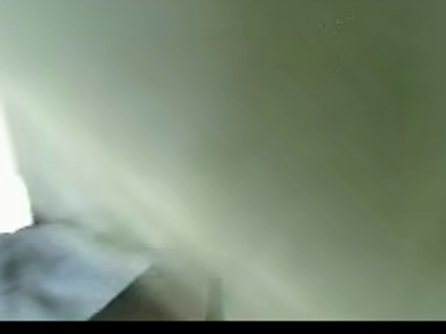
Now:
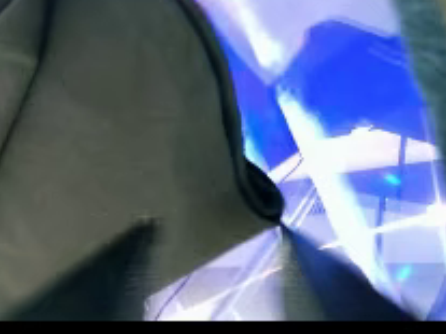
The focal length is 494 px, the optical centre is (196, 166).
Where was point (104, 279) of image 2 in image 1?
on the gripper
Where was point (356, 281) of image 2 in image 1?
on the gripper
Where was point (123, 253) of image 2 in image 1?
on the gripper
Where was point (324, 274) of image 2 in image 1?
on the gripper
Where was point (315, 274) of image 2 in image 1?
on the gripper
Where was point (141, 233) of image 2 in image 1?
on the gripper
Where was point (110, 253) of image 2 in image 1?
on the gripper
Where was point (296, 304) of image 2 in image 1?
on the gripper
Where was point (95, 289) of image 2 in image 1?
on the gripper
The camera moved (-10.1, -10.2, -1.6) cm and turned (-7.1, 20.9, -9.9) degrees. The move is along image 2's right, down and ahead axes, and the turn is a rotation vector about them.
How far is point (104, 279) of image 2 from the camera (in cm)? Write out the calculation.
In image 1: it moves with the camera, so can't triangulate
Depth by eye ~ 11.8 cm
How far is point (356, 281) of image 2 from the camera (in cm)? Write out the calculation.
In image 1: it moves with the camera, so can't triangulate
Depth by eye ~ 12.1 cm
